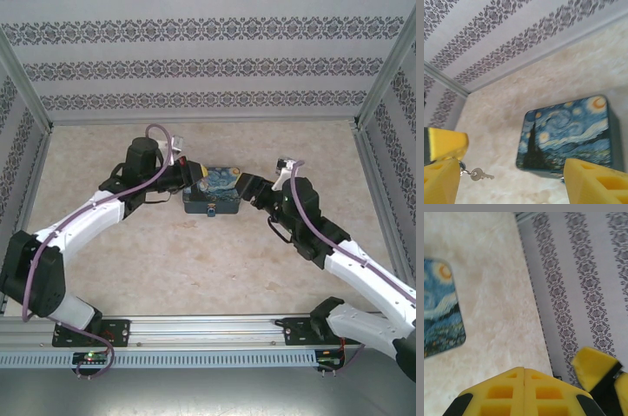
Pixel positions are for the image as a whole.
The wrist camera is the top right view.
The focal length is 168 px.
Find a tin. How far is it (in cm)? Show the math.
Location: (566, 132)
Opposite edges: (519, 142), (620, 132)
Span in pixels = √((620 - 519)² + (142 - 132)²) = 101 px
Physical span ≈ 18.6 cm
Depth = focal length · physical span / span in pixels = 168 · 18.6 / 101 = 30.9 cm
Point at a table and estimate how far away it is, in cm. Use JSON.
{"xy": [502, 106], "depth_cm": 60.5}
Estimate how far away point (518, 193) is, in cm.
37.8
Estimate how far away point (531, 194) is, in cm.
35.6
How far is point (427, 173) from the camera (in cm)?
7.4
